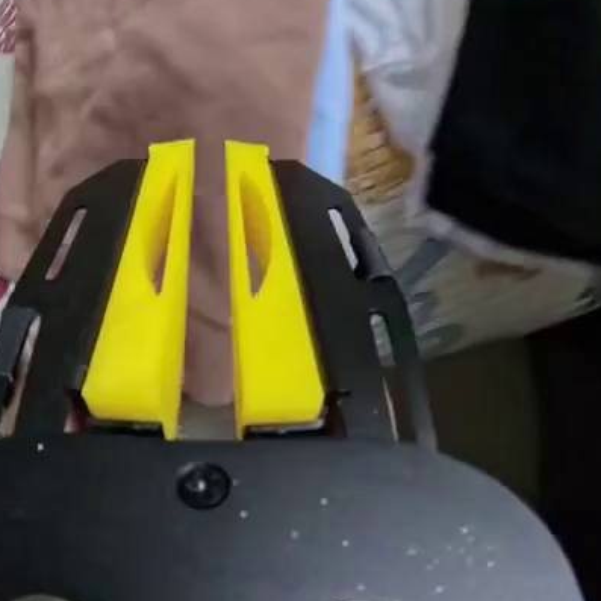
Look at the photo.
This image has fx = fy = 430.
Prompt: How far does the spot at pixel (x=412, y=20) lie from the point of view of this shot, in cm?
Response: around 35.5 centimetres

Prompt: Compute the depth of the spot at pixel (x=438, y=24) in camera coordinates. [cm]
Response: around 34.6 centimetres

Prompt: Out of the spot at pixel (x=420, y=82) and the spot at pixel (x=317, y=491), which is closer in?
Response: the spot at pixel (x=317, y=491)

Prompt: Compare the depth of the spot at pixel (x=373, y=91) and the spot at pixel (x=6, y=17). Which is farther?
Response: the spot at pixel (x=6, y=17)

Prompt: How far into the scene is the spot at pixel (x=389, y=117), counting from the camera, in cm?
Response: around 38.0 centimetres

